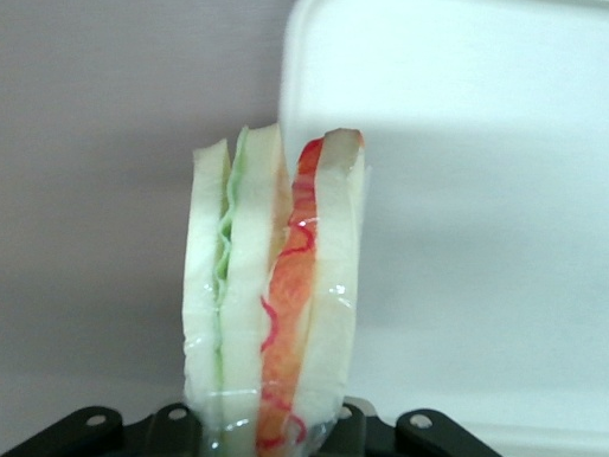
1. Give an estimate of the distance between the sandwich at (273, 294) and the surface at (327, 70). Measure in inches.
5.5 in
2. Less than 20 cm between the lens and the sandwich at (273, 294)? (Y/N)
Y
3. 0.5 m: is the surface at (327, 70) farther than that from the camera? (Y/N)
N
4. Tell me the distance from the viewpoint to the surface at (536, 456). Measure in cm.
29.6 cm
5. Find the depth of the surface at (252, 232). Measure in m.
0.119 m
